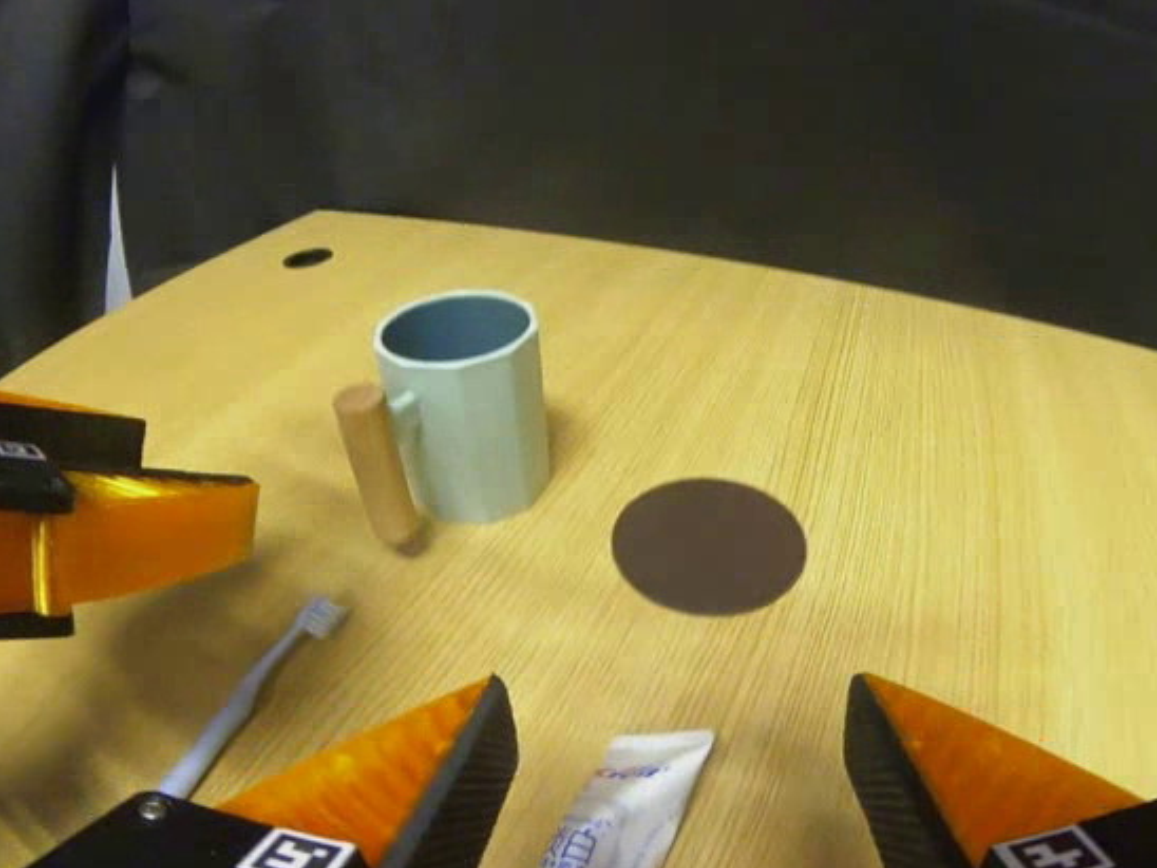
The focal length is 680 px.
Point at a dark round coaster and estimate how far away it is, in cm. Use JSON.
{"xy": [710, 541], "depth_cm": 33.2}
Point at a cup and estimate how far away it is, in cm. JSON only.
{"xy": [446, 421], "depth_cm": 28.7}
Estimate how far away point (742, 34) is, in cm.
47.8
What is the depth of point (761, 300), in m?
0.572
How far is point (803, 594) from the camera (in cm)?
30.3
